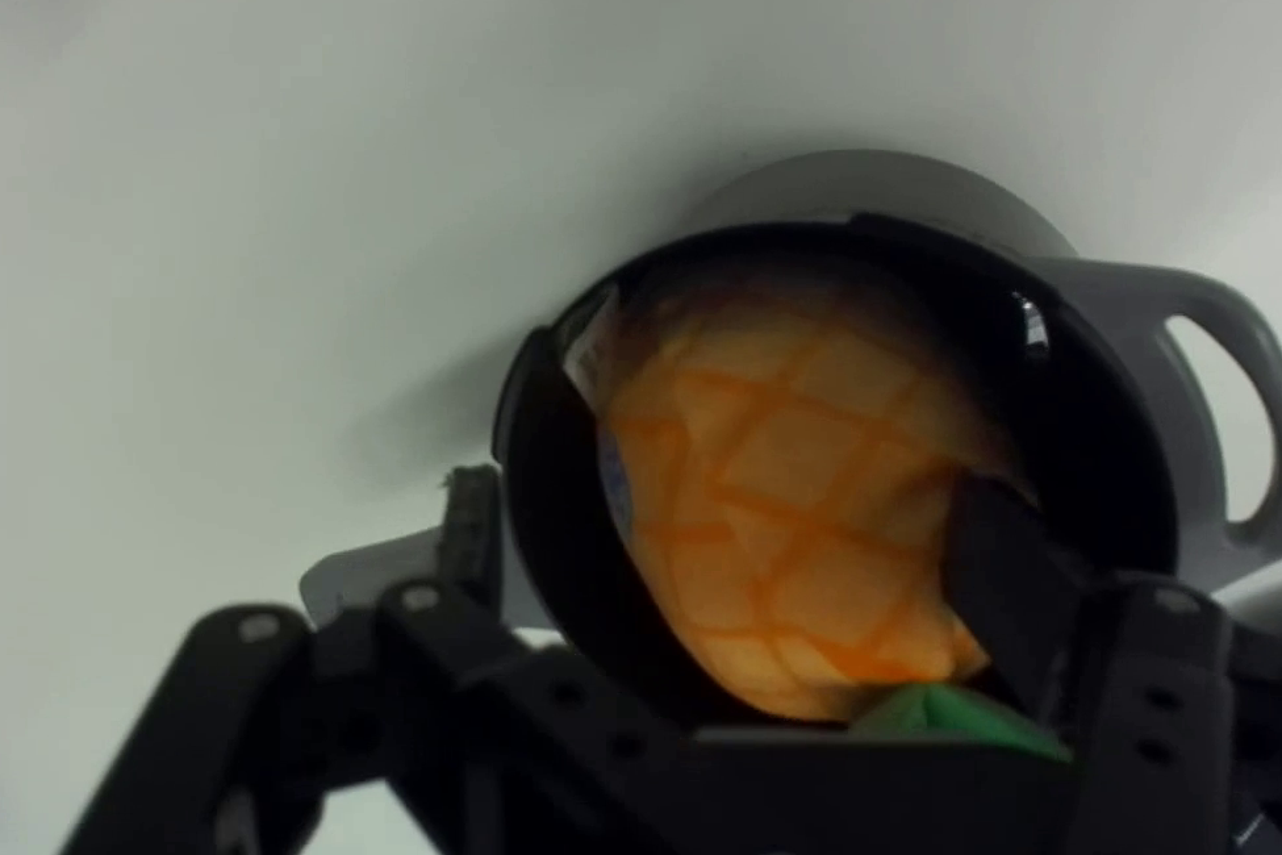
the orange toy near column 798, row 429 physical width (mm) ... 66
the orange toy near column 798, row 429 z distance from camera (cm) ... 17
